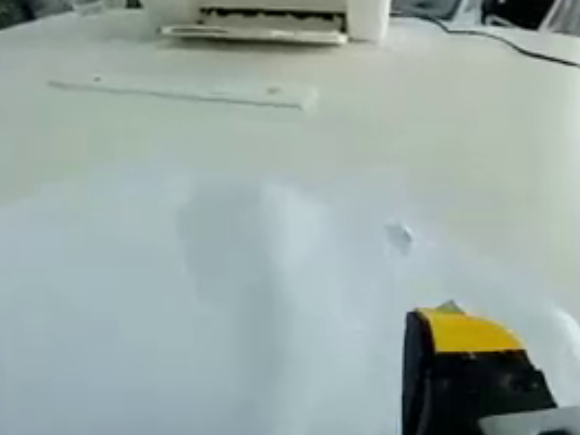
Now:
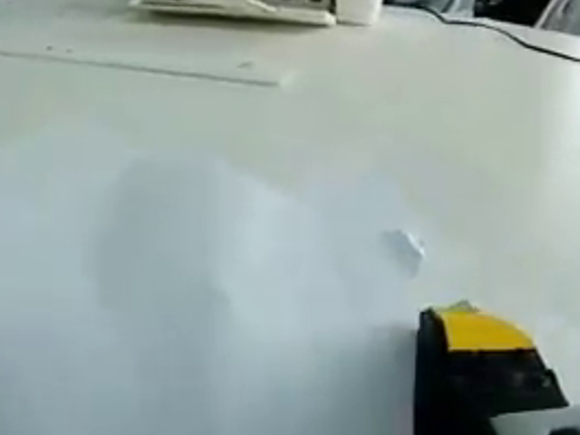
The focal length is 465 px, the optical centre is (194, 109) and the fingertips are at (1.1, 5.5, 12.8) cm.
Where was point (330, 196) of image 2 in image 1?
[349, 203]
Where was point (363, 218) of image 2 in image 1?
[379, 225]
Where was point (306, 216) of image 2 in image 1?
[329, 225]
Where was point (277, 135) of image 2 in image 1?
[304, 153]
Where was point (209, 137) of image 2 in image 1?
[249, 158]
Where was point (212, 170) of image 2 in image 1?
[244, 188]
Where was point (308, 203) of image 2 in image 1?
[331, 213]
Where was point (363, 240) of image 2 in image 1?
[378, 246]
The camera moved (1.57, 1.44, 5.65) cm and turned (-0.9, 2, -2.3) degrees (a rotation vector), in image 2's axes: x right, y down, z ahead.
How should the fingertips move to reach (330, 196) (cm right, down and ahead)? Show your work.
In image 1: (349, 203)
Lens distortion: small
Corrected for the turn = (349, 203) rotated by (0.9, -2, 2.3) degrees = (327, 200)
Disparity in y = 200 - 196 = 4 px, too small to triangulate
Depth by eye ≈ 18.8 cm
Right of the camera ≈ 5.8 cm
Down from the camera ≈ 3.7 cm
Offset = (right, down, depth) - fingertips = (5.8, 3.7, 18.8) - (1.1, 5.5, 12.8) = (4.7, -1.8, 6.0) cm
Would the fingertips close on that exact spot? no
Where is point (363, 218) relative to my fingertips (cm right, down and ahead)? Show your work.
In image 1: (379, 225)
Lens distortion: too large to triangulate
Depth by eye ≈ 17.1 cm
Right of the camera ≈ 6.7 cm
Down from the camera ≈ 4.3 cm
Offset = (right, down, depth) - fingertips = (6.7, 4.3, 17.1) - (1.1, 5.5, 12.8) = (5.6, -1.2, 4.3) cm
Would the fingertips close on that exact spot? no
